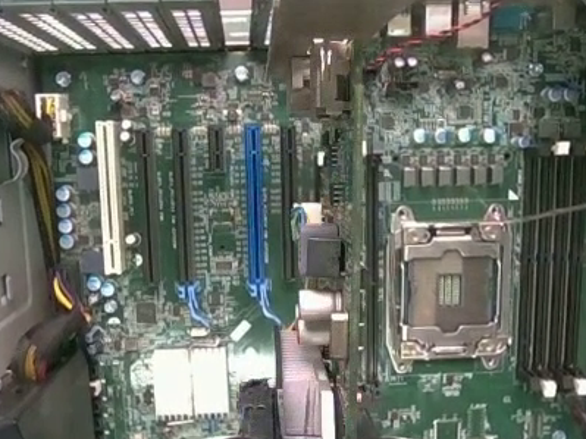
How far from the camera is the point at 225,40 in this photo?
304 millimetres

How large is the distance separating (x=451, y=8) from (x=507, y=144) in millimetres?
88

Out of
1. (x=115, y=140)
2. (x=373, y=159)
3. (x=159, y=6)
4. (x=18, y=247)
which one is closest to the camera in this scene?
(x=159, y=6)

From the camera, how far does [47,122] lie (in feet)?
0.933

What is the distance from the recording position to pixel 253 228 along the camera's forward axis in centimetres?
33.5

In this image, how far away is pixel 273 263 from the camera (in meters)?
0.341

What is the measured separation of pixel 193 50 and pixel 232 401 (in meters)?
0.208

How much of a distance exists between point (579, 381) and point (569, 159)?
133 millimetres

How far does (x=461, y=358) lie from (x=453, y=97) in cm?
15.8

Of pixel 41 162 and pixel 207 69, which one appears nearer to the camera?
pixel 41 162

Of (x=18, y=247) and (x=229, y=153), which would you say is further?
(x=229, y=153)

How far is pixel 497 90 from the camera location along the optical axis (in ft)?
1.124

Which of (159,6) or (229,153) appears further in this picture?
(229,153)

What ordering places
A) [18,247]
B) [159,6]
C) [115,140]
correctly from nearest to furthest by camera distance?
1. [159,6]
2. [18,247]
3. [115,140]

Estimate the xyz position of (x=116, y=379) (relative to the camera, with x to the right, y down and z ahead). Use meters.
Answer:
(-0.107, 0.097, 0.342)

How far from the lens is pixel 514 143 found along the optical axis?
1.127ft

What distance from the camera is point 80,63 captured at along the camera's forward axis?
0.322 meters

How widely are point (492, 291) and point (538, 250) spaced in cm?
3.7

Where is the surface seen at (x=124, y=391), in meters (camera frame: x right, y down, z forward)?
(-0.102, 0.104, 0.343)

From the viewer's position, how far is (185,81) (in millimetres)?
328

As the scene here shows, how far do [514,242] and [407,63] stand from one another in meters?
0.125

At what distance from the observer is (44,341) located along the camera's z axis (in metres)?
0.270

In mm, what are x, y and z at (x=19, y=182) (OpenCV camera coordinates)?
(-144, -19, 298)
